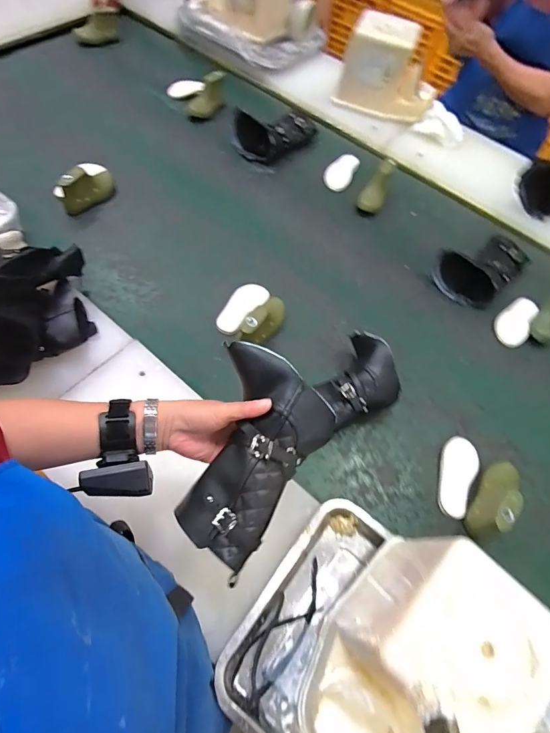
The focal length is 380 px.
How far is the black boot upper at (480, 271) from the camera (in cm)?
80.1
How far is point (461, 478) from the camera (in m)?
0.63
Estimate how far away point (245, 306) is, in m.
0.72
